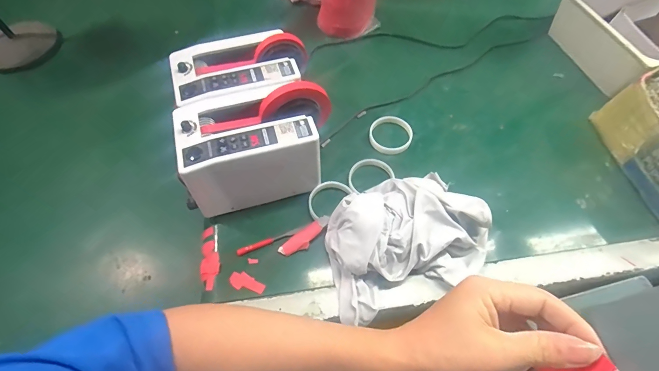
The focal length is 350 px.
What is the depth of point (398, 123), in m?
0.672
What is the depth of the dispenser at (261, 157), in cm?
58.0
